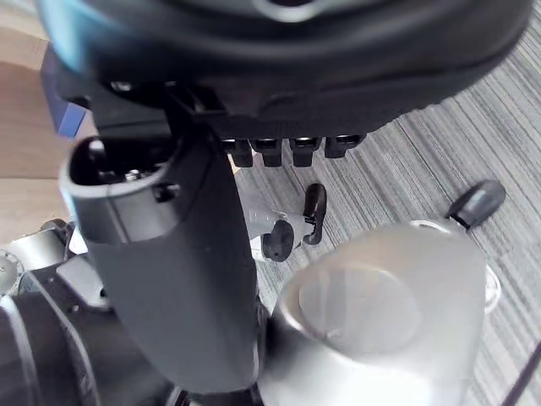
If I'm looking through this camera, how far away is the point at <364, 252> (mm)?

118 millimetres.

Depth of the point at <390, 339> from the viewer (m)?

0.089 metres.

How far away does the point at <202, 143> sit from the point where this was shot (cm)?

6.0 centimetres.

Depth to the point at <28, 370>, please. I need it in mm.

104 millimetres.

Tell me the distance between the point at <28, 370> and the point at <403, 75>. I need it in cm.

16.8 centimetres.

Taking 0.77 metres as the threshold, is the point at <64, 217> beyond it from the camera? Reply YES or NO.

NO.

